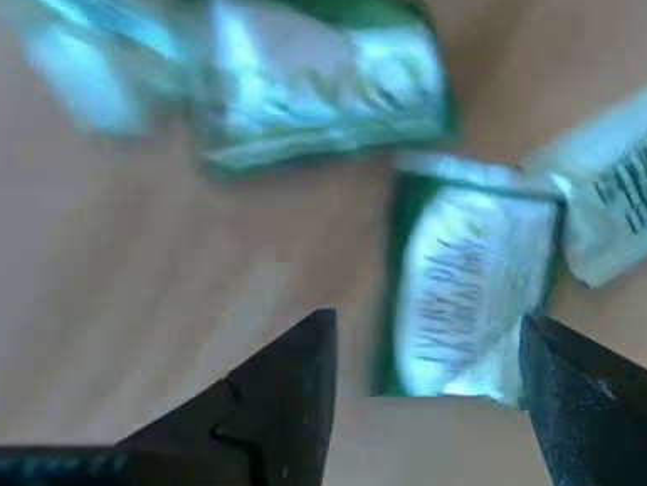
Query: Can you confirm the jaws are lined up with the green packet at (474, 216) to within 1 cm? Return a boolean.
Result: false
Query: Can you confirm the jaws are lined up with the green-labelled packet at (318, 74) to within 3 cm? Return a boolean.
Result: false
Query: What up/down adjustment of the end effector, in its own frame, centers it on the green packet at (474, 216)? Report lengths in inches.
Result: 0.8 in up
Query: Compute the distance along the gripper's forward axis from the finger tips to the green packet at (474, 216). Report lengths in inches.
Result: 0.7 in
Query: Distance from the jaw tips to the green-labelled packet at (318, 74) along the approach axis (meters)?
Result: 0.013 m
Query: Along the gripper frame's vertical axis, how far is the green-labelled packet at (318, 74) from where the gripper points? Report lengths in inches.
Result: 2.0 in up
